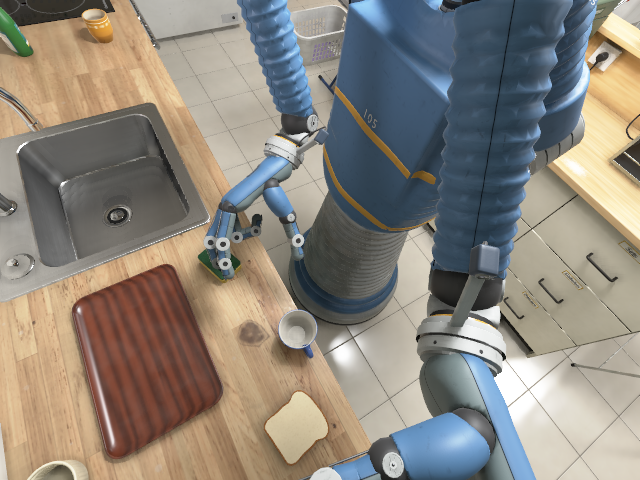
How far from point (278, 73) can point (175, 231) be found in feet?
1.648

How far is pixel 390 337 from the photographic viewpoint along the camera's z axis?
5.596 ft

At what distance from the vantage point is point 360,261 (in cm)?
125.4

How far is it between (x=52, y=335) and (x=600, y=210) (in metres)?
1.647

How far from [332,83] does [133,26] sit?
1.621 meters

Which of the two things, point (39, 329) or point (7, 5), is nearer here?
point (39, 329)

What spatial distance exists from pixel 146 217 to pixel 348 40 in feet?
2.689

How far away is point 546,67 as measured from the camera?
0.811 ft

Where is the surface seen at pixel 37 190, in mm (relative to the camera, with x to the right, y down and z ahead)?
(-833, -146, 942)

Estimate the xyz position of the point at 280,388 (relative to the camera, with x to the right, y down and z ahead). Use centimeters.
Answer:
(-8.8, 32.9, 70.9)

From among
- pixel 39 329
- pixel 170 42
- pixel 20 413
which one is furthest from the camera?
pixel 170 42

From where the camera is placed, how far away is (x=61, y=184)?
3.575ft

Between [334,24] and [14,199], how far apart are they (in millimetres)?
2879

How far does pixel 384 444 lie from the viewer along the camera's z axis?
262 millimetres

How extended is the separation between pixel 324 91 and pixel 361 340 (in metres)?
1.993

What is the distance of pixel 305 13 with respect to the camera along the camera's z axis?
2.700 metres

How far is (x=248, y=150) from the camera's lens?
7.314 ft

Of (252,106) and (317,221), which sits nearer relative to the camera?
(317,221)

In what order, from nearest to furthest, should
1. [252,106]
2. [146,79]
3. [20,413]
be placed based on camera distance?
[20,413], [146,79], [252,106]

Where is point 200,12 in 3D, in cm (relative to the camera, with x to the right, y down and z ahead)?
(-99.2, -188.9, 265.4)

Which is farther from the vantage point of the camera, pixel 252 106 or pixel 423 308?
pixel 252 106

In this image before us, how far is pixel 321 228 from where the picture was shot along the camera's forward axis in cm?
130.8

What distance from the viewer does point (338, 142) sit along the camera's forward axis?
3.168 ft
